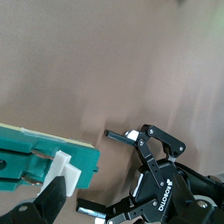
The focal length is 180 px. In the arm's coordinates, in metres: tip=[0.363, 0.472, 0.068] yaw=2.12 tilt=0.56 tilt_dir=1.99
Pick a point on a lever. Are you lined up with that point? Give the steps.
Lever: at (62, 170)
Going straight down, the gripper lands at: (99, 159)
Error right in the picture: about -0.046 m
Error up in the picture: about 0.015 m, after correcting for the viewing angle (in raw pixels, the point is below the landing spot)
Picture right, in the arm's axes = (cos(yaw), sin(yaw)) = (cos(2.12), sin(2.12)) = (-0.522, 0.853)
Picture up, in the arm's axes = (-sin(yaw), cos(yaw)) = (-0.853, -0.522)
Move = error right * picture right + error up * picture up = -0.046 * (-0.522, 0.853) + 0.015 * (-0.853, -0.522) = (0.011, -0.047) m
Goal = tip + move = (0.363, 0.472) + (0.011, -0.047) = (0.374, 0.425) m
Distance to move = sqrt(0.011^2 + (-0.047)^2) = 0.048 m
Lined up (within 0.02 m)? 0.048 >= 0.02, so no
